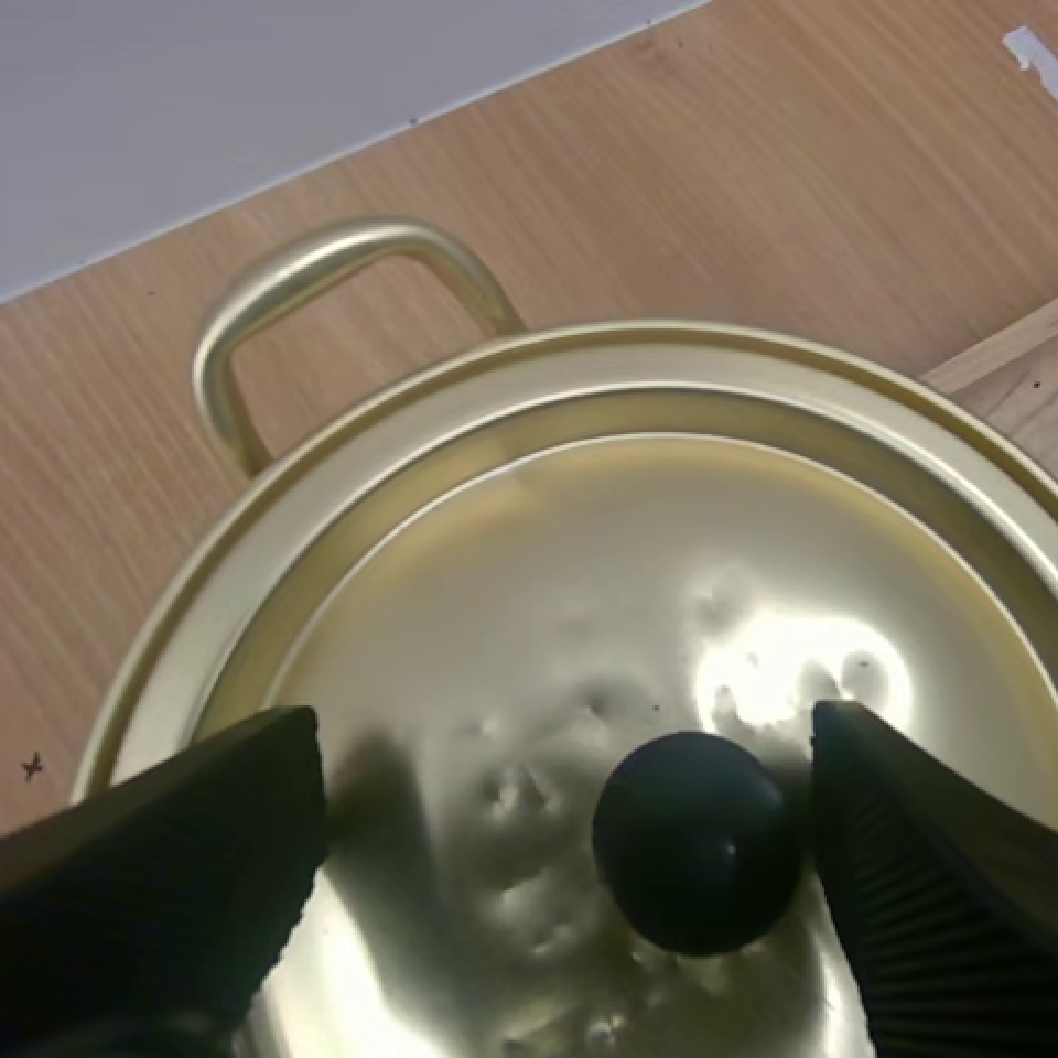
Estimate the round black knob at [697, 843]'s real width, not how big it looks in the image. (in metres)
0.027 m wide.
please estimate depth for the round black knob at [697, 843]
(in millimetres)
The depth is 99 mm.
